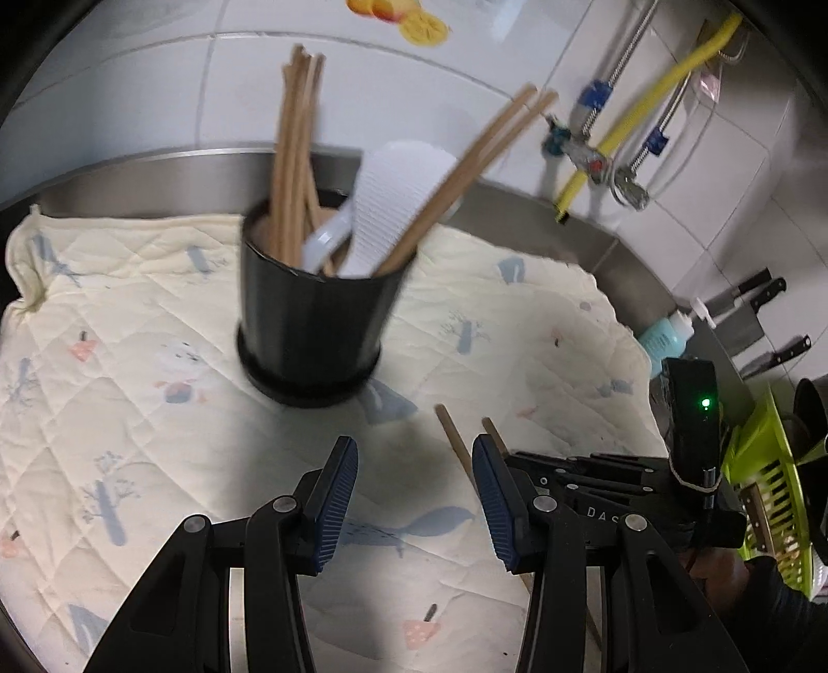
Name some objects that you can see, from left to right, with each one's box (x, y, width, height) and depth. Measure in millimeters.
- black utensil holder: [237, 201, 173, 206], 164 mm
- wooden chopstick: [267, 62, 28, 198], 173 mm
- wooden chopstick: [288, 56, 31, 211], 153 mm
- wooden chopstick: [293, 54, 32, 211], 179 mm
- white rice paddle: [338, 140, 118, 138], 170 mm
- wooden chopstick: [375, 86, 182, 189], 139 mm
- wooden chopstick: [434, 404, 43, 88], 234 mm

